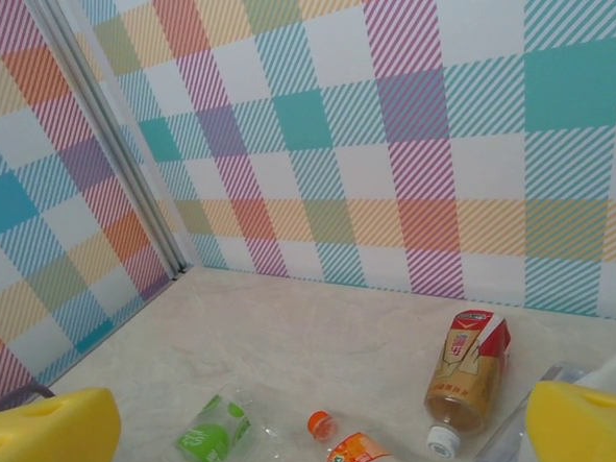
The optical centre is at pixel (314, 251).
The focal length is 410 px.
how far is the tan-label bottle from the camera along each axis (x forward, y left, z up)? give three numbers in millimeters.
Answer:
431, -158, -142
